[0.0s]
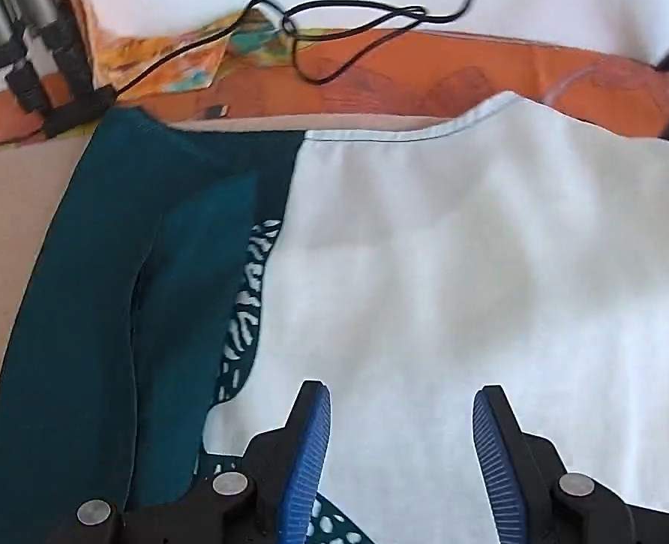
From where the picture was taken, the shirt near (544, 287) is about 15.7 cm away.
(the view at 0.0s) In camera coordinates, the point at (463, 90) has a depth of 23.3 cm.
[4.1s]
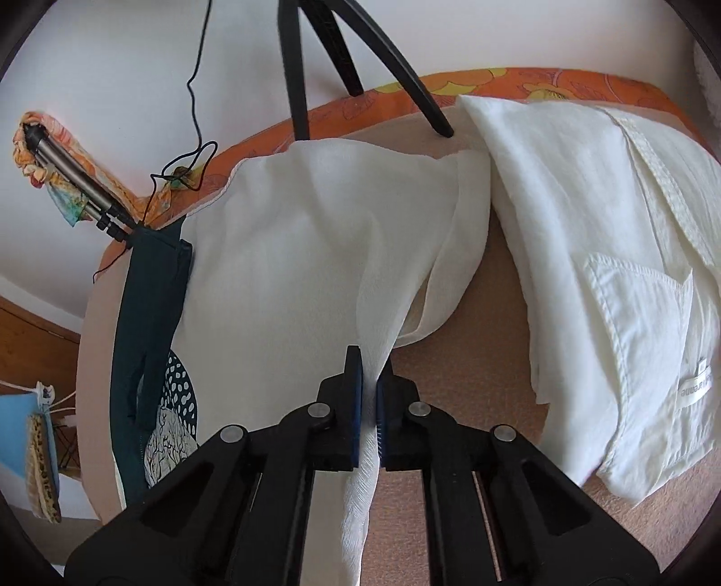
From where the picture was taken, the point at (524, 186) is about 9.6 cm away.
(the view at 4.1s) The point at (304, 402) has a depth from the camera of 14.3 cm.
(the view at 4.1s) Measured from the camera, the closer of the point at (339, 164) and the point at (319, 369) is the point at (319, 369).
